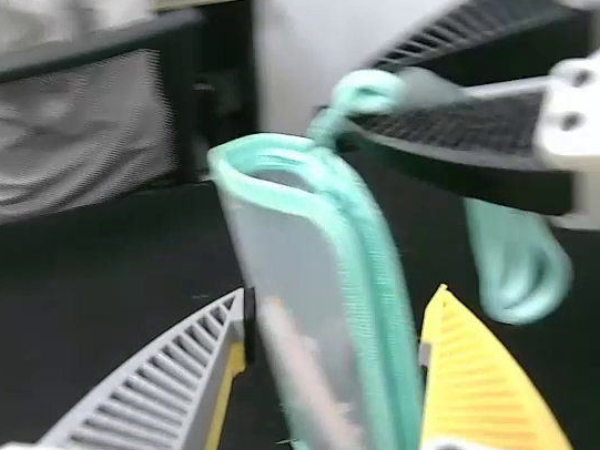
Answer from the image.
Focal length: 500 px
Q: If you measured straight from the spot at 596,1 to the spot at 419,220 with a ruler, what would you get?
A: approx 40.6 cm
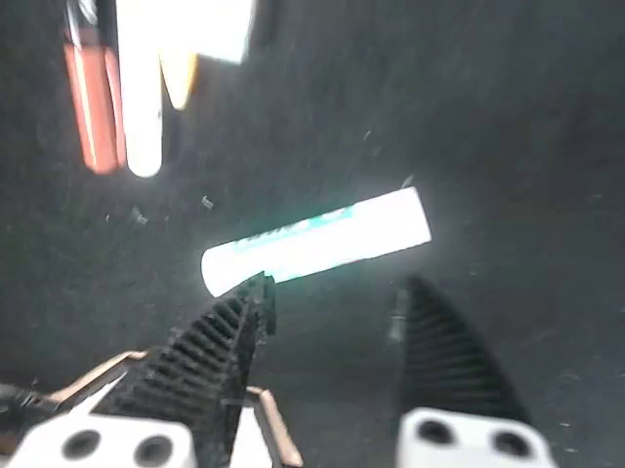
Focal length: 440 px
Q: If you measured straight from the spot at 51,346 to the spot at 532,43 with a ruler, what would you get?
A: approx 22.8 cm
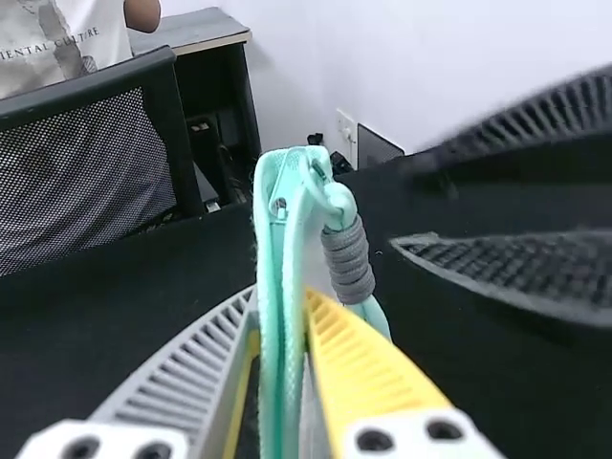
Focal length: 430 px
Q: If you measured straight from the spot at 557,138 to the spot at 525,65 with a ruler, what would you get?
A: approx 81.7 cm
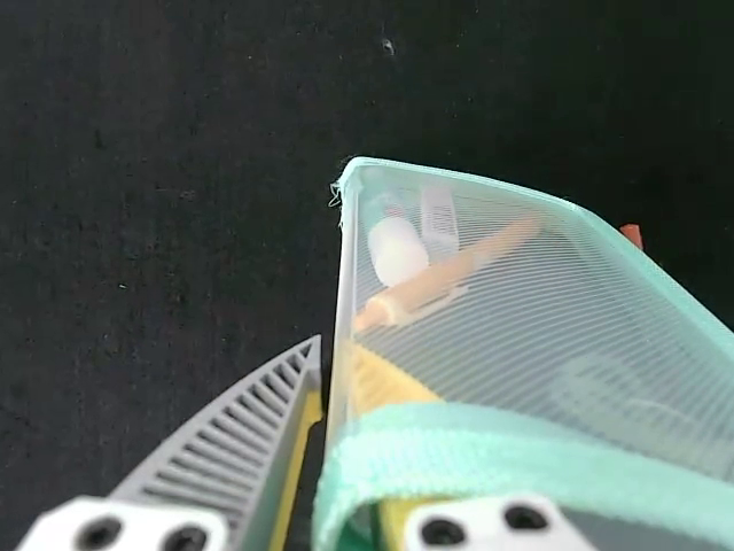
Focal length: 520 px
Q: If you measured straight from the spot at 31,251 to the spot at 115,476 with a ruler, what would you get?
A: approx 12.0 cm
